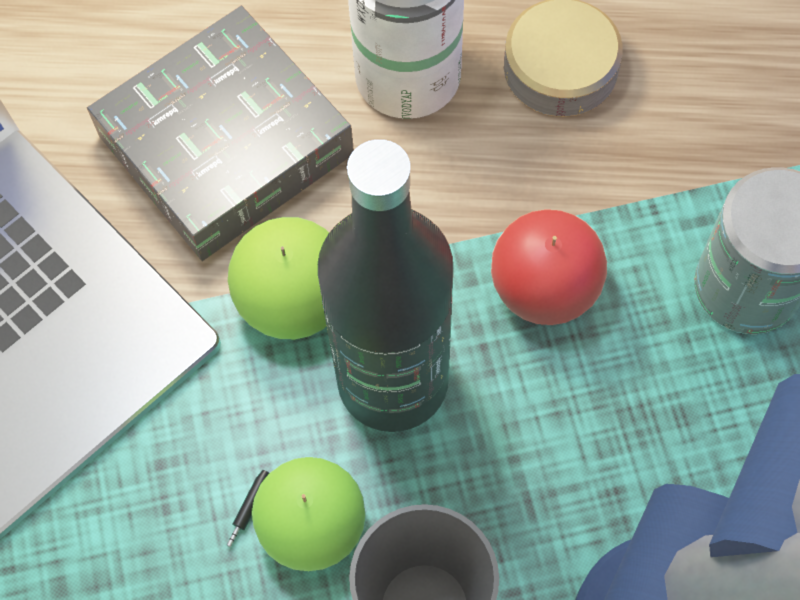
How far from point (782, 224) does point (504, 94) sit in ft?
0.83

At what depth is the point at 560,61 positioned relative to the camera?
39.26 inches

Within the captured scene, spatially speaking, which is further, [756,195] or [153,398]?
[153,398]

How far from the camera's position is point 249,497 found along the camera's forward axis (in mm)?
903

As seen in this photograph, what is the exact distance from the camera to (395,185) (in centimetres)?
66.1

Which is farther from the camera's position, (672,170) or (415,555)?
(672,170)

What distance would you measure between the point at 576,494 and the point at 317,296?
0.21 m

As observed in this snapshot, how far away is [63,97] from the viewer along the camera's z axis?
103.4 cm

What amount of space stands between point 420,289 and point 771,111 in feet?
1.32

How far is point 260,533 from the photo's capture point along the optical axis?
0.85 m

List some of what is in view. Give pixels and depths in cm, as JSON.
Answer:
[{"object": "bottle", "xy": [387, 296], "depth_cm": 73.9}, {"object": "box", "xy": [222, 131], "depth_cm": 97.1}]

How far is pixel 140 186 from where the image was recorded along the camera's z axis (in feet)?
3.28

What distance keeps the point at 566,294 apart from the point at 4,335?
0.38m

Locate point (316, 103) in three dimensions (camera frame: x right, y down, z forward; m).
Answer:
(-0.059, -0.139, 0.978)

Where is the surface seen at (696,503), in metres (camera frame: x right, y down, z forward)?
(0.159, 0.109, 0.745)

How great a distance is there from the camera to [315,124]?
0.97 m

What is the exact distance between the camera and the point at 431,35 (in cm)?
92.2

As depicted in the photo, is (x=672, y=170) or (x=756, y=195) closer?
(x=756, y=195)
